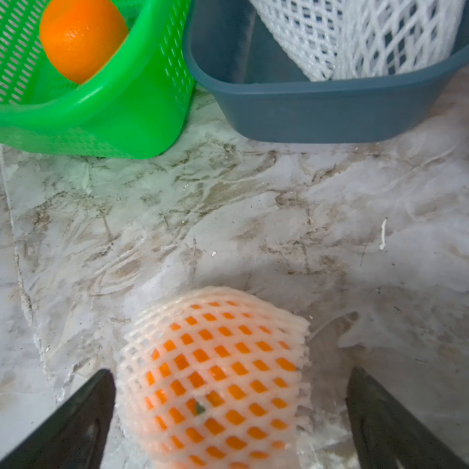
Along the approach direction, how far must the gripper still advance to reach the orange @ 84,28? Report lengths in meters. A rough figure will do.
0.20 meters
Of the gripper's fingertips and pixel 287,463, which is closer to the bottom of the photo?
pixel 287,463
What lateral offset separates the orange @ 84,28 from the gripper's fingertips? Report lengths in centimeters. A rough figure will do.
12 centimeters left
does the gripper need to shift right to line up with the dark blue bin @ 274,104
yep
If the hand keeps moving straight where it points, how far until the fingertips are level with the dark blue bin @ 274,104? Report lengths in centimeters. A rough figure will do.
10 centimeters
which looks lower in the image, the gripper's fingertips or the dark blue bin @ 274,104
the gripper's fingertips
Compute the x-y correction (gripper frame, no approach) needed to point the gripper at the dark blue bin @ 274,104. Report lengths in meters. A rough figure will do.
0.02 meters right / 0.08 meters up
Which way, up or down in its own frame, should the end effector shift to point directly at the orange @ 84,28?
up
